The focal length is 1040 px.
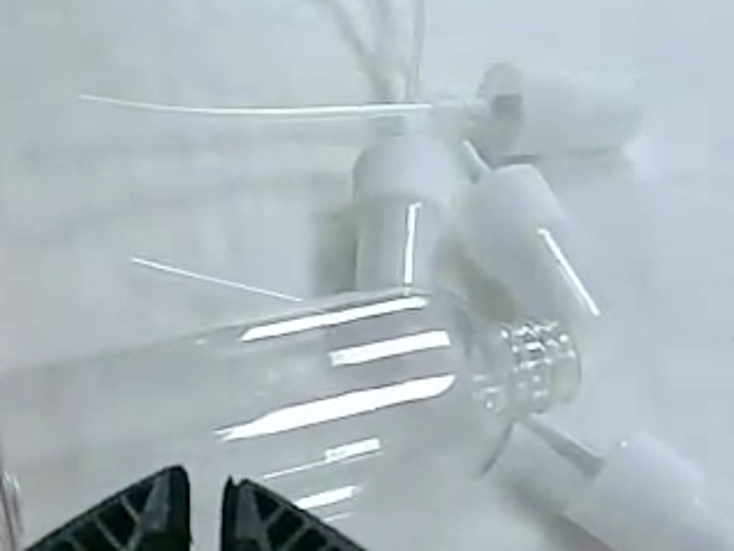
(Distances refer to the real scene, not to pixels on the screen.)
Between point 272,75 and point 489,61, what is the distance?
6.4 cm

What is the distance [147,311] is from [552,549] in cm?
9.9

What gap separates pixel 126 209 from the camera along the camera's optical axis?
0.24 metres

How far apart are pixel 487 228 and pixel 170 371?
8.3cm

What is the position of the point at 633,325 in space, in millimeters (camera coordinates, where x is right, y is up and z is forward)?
(63, -12, 257)

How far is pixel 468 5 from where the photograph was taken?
1.037 ft

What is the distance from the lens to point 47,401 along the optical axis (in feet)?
0.67

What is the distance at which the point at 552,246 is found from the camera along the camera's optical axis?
24.8cm

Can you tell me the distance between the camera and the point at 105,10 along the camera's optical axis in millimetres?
279

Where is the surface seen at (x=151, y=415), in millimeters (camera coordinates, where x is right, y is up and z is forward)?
(-44, -29, 209)

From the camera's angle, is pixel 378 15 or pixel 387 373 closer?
pixel 387 373

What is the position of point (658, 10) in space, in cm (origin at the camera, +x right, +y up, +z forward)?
(8.7, 7.9, 33.6)

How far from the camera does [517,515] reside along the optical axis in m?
0.22

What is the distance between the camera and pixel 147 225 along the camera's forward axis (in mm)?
238

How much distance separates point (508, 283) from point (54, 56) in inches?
5.00

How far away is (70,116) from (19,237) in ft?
0.13

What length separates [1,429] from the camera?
198 millimetres

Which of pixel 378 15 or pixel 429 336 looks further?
pixel 378 15

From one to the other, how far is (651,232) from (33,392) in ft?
0.53

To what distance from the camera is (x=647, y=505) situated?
20.5 cm

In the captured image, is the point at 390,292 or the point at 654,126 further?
the point at 654,126
